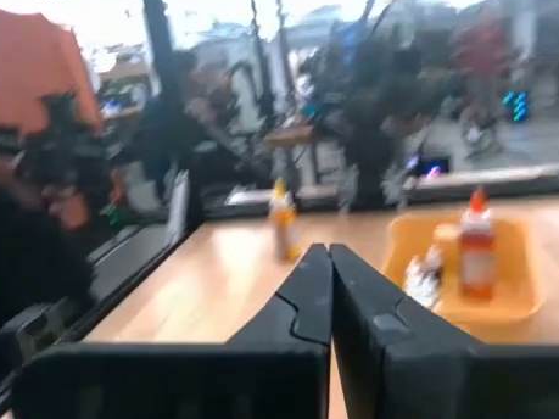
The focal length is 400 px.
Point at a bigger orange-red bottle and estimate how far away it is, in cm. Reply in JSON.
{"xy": [478, 233], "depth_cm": 40.1}
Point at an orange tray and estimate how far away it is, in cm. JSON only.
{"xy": [493, 319], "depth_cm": 27.9}
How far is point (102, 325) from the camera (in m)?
0.50
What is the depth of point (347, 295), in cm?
8.0
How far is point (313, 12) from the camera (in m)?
2.39
